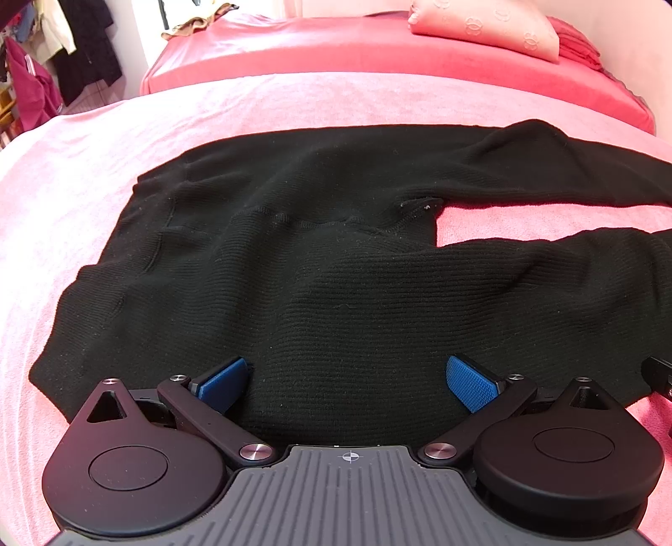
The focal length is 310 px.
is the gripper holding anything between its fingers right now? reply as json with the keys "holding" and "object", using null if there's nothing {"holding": false, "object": null}
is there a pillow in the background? yes, there is
Find the distance between the surface at 126,342 and the camera. Answer in a sentence. From where the picture was taken, the surface at 126,342 is about 15cm away.
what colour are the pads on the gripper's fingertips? blue
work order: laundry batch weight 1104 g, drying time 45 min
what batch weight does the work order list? 1104 g
